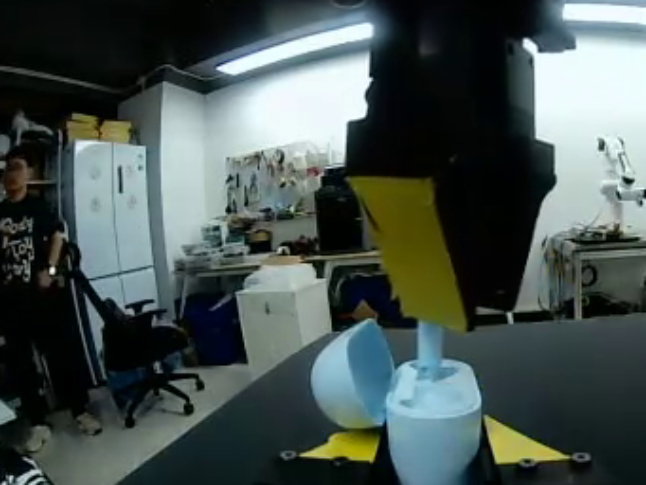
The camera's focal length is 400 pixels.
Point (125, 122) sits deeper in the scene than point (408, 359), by 9.2 feet.
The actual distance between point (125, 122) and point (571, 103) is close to 12.6 feet.
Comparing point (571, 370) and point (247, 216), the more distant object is point (247, 216).
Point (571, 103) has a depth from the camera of 8.3 feet.
